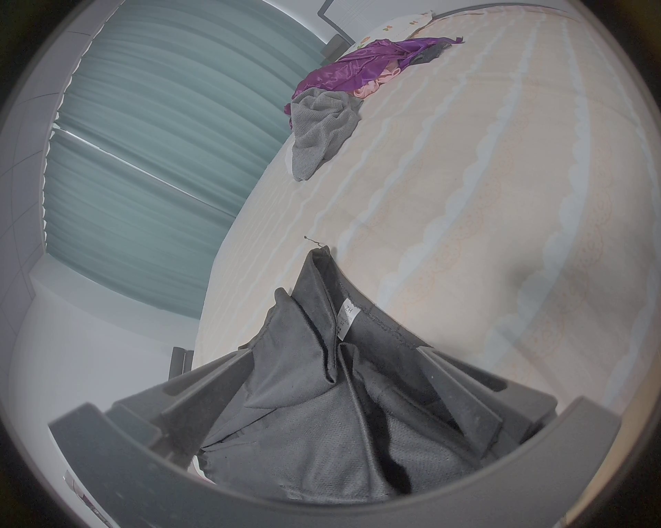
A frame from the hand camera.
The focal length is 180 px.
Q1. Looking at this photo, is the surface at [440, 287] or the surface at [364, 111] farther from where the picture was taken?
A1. the surface at [364, 111]

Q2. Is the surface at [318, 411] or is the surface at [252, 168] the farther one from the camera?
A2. the surface at [252, 168]

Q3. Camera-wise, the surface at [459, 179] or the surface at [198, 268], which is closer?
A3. the surface at [459, 179]

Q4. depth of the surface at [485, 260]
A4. 86 millimetres

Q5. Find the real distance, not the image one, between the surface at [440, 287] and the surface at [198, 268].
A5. 2193 millimetres

